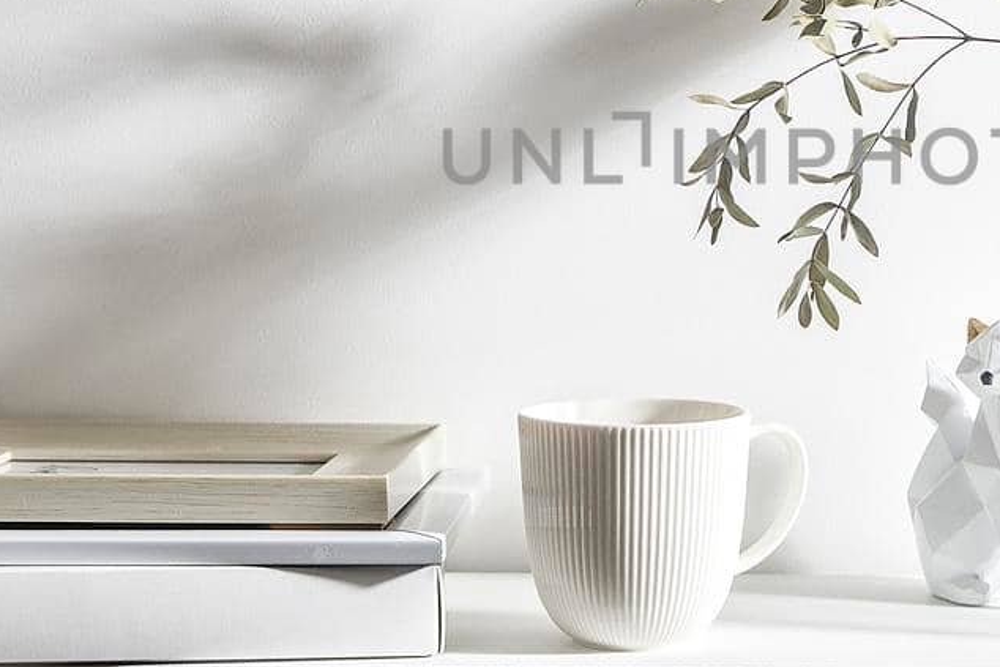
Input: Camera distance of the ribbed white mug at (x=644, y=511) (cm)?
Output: approx. 67.3 centimeters
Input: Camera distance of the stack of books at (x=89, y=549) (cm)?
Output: approx. 66.7 centimeters
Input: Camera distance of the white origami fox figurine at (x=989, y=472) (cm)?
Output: approx. 75.4 centimeters
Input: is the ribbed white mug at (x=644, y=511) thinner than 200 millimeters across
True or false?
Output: true
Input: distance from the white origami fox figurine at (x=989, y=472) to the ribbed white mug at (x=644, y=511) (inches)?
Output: approx. 5.8 inches
